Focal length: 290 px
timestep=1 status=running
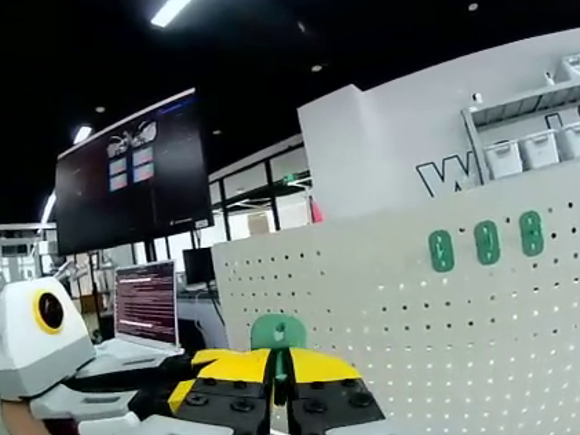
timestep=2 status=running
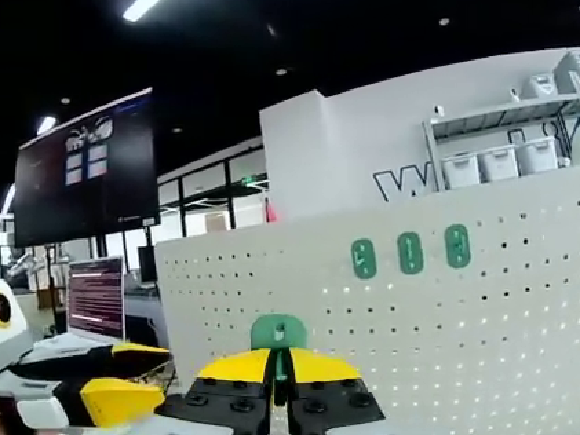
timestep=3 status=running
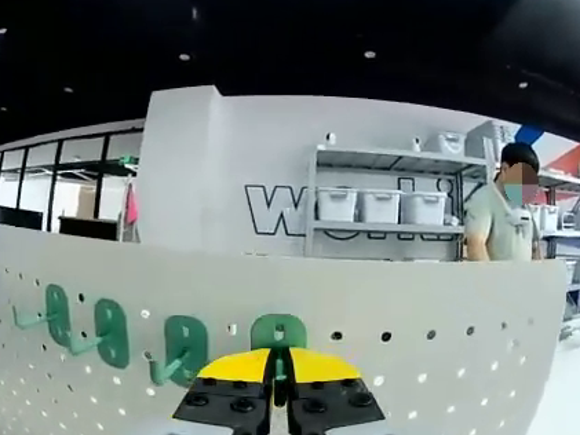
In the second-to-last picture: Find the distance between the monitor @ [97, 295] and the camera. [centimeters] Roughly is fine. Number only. 68
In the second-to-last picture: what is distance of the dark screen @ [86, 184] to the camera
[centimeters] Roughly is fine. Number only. 62
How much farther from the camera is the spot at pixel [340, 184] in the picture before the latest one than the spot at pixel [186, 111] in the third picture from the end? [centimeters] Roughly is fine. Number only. 213
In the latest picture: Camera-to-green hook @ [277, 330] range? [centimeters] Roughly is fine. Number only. 13
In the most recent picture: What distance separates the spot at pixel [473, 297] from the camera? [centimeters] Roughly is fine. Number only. 13
